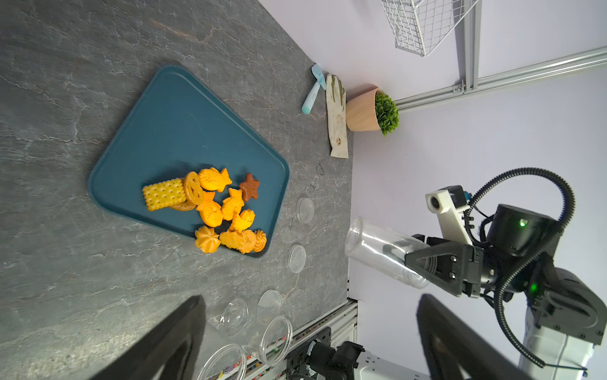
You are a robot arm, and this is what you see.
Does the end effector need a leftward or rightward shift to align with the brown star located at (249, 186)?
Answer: I'd say left.
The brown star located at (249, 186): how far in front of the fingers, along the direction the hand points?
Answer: Around 0.305 m forward.
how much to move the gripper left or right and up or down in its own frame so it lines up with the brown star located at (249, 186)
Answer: Move the gripper 0.108 m left and 0.097 m down.
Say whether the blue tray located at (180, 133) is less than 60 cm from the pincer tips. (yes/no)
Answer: Yes
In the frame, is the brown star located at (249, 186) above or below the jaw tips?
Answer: The brown star located at (249, 186) appears above the jaw tips in the frame.
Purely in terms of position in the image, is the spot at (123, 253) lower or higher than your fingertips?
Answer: In the image, the spot at (123, 253) appears higher than the fingertips.
